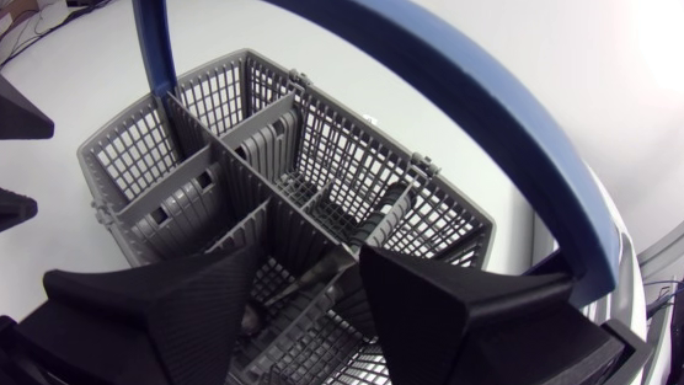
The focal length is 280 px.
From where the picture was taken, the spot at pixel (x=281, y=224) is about 5.9 inches away.
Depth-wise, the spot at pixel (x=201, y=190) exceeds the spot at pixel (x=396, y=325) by 3.0 inches.
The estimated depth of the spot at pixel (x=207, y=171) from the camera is 6.1 inches.
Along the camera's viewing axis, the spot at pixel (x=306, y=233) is 5.4 inches out.
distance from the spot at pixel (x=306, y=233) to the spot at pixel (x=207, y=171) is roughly 2.9 inches
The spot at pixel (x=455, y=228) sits 6.5 inches from the camera.
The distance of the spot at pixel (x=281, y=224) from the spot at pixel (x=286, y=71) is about 4.2 inches.
